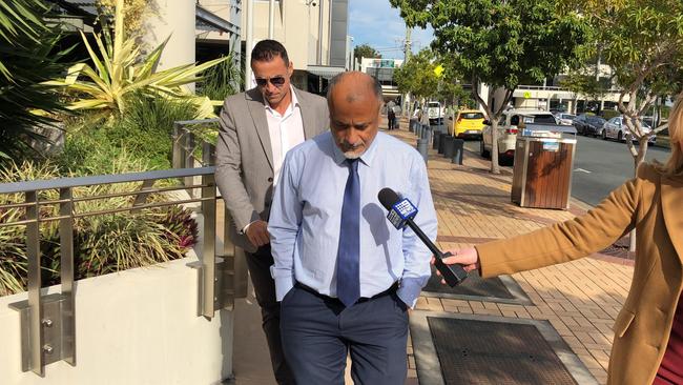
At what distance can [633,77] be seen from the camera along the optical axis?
842cm

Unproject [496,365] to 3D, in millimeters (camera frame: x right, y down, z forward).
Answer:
(1070, 1194, 4340)

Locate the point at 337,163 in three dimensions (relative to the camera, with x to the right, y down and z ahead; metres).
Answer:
(-0.01, -0.11, 2.44)

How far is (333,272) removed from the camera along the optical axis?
7.85 feet

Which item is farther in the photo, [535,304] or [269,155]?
[535,304]

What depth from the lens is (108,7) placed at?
1064 cm

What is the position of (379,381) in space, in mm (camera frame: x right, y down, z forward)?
(148, 729, 2430)

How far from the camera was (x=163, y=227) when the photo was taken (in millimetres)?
3857

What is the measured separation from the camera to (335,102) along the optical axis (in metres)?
2.29

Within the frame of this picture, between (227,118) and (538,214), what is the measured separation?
8.61 m

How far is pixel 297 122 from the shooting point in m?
3.27

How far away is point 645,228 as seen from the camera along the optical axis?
6.76 feet

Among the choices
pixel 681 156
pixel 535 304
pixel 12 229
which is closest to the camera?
pixel 681 156

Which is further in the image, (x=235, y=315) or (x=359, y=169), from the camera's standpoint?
(x=235, y=315)

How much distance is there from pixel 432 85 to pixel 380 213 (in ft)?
135

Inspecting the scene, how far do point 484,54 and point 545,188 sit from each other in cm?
391

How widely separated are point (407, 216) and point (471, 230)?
707cm

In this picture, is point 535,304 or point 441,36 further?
point 441,36

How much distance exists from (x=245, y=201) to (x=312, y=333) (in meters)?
0.84

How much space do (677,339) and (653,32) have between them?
5.98 meters

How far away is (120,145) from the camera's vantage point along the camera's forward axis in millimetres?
7684

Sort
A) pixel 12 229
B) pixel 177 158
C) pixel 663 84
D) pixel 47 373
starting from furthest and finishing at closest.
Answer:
pixel 663 84, pixel 177 158, pixel 12 229, pixel 47 373

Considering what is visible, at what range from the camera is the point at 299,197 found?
2484mm
